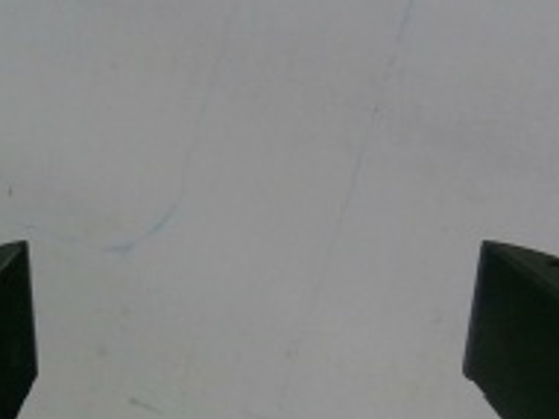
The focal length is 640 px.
**Question:** Need depth of the point at (525, 358) from the camera. I need it in metres. Number only.
**Answer:** 0.095

**Question:** Is the point at (89, 10) less than 0.7 m out from the lens?
**Answer:** yes

**Question:** Distance of the point at (381, 399) from camera < 0.5 m?
**Answer:** yes

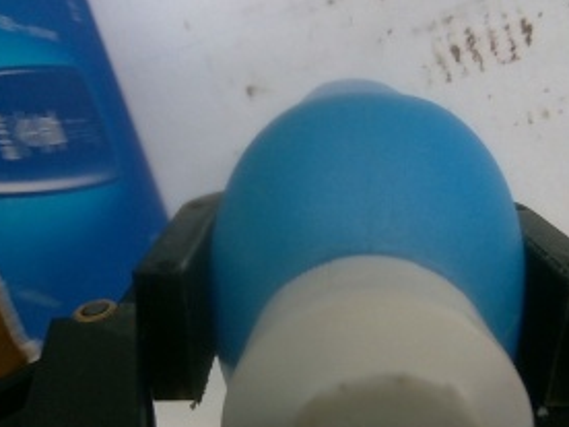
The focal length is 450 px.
**Question:** Need depth of the point at (120, 15) from the camera. I need it in metres. Number only.
**Answer:** 0.296

**Question:** Is the point at (188, 178) less than 0.2 m out from the lens?
**Answer:** no

**Question:** Distance of the point at (44, 300) from camera < 0.082 m?
**Answer:** no

